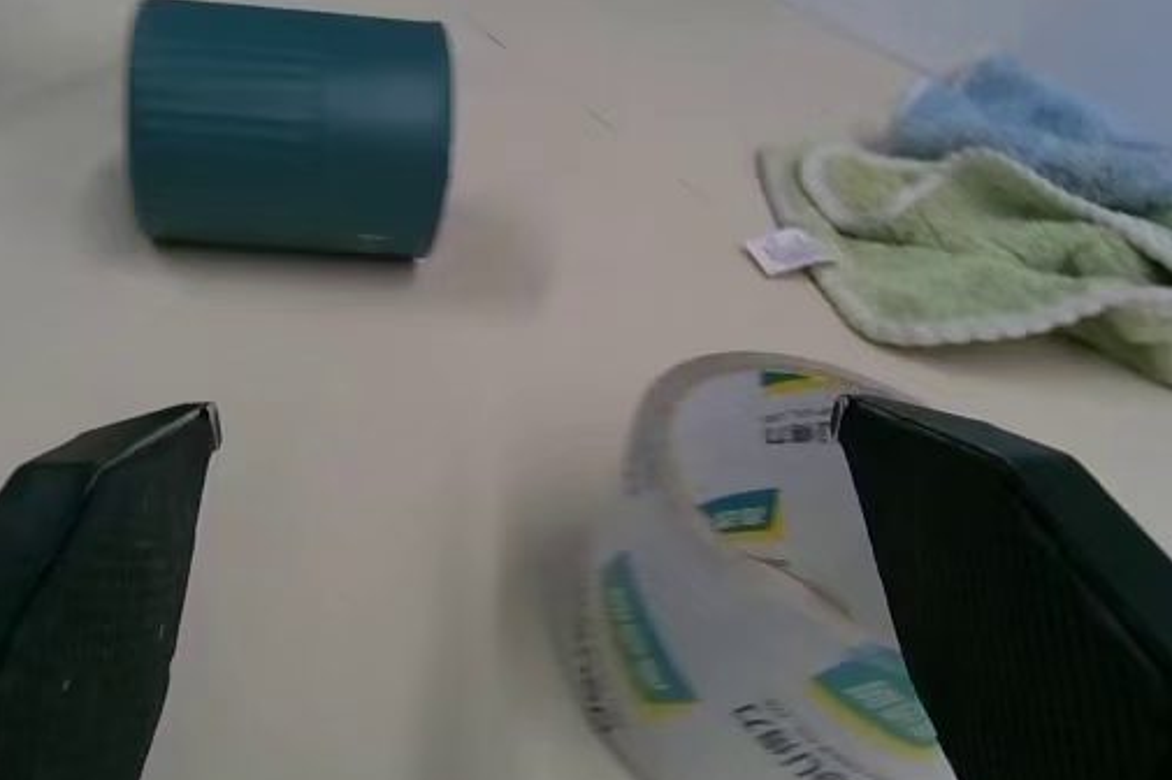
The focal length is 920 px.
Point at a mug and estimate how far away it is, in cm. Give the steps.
Pixel: (291, 128)
Edges: (128, 119), (450, 141)
Apparent size = sqrt((450 - 128)^2 + (141 - 119)^2) = 323 px
Physical size: about 9.3 cm
Distance = focal length * physical size / apparent size = 920 * 9.3 / 323 = 26.5 cm
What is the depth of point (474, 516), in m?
0.231
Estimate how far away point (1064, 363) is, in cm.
35.9
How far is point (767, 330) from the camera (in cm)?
34.2
